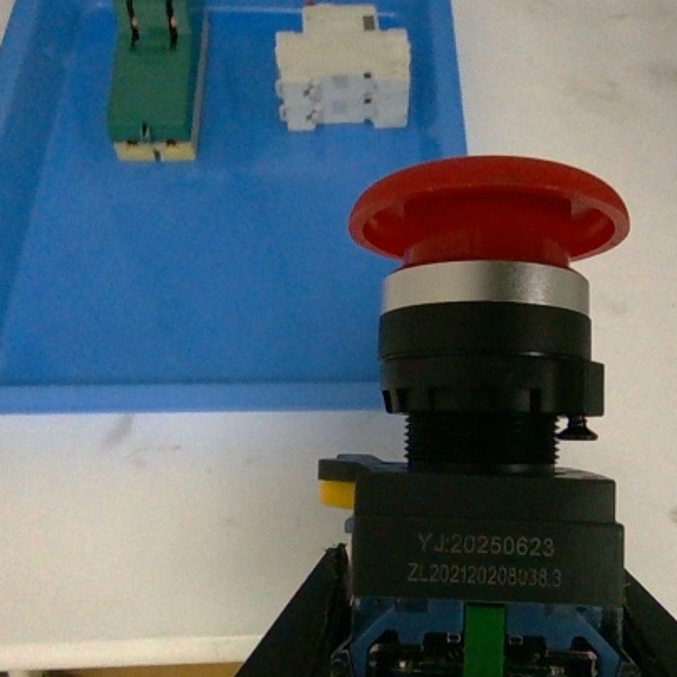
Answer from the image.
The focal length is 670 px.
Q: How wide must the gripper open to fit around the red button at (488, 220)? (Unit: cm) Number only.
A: 1.1
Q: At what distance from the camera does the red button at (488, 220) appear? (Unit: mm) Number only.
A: 77
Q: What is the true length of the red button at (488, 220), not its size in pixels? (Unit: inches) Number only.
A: 1.3
